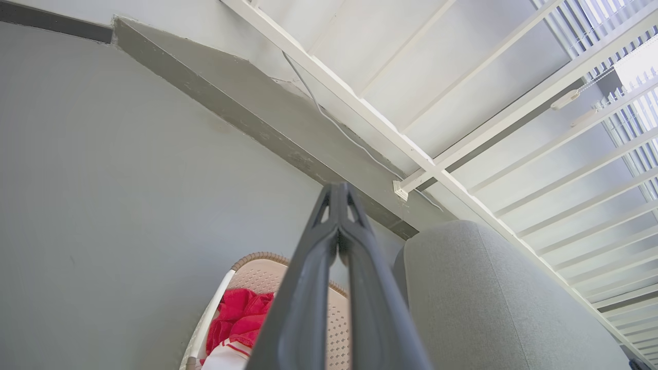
Input: Which is farther from the spot the photo was taken from, the basket at pixel [257, 275] or point [250, 223]?
Output: Point [250, 223]
Input: Which is farther from the spot the photo was taken from, point [472, 230] or point [306, 96]?
Output: Point [306, 96]
Input: Which is farther from the spot the photo was taken from, point [204, 142] or point [521, 208]?
Output: Point [521, 208]
